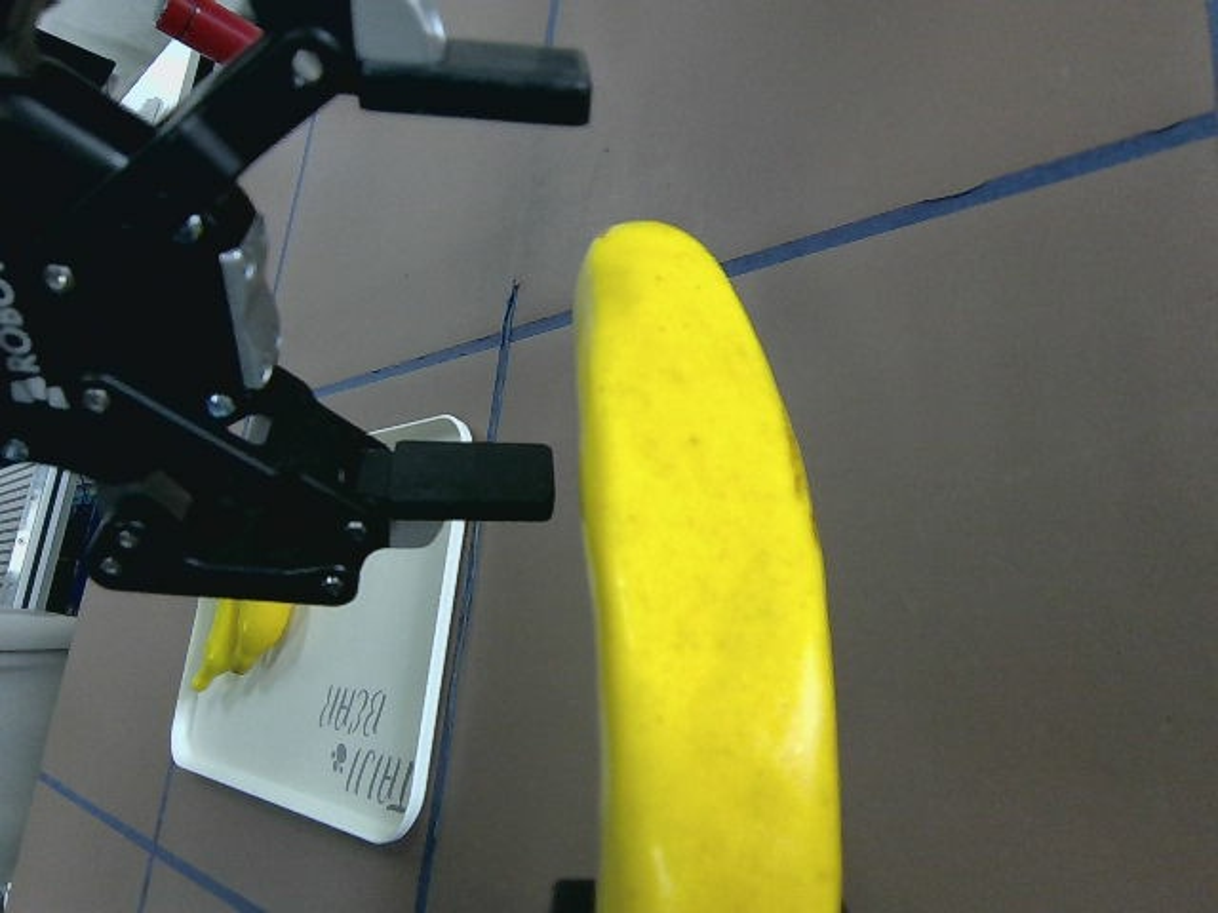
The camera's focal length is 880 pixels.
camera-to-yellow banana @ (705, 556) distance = 0.119 m
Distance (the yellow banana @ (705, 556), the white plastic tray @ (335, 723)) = 0.551 m
